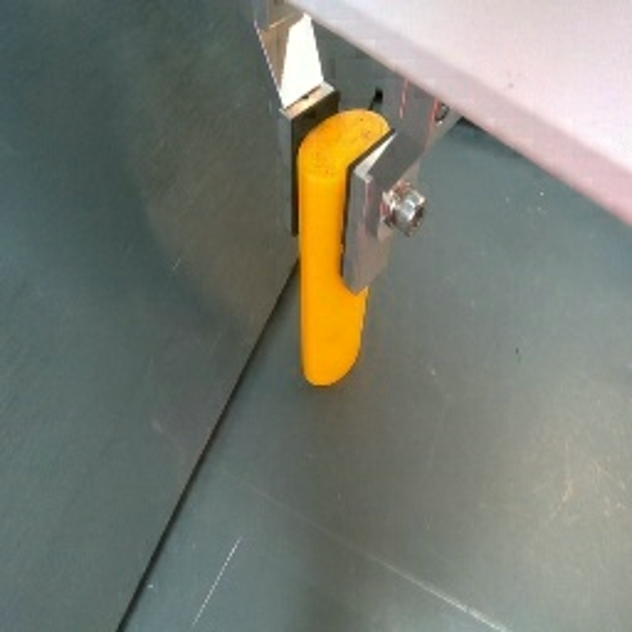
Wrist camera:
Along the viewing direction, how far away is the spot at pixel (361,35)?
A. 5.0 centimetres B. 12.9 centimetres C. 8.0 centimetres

C

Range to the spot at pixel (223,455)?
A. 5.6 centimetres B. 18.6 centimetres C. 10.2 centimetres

B

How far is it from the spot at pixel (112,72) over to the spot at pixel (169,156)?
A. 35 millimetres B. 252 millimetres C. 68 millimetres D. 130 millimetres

A

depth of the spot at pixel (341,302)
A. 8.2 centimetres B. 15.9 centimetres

B

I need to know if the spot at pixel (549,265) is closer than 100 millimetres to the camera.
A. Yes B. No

B

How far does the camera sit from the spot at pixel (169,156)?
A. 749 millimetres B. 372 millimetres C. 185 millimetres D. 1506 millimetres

C

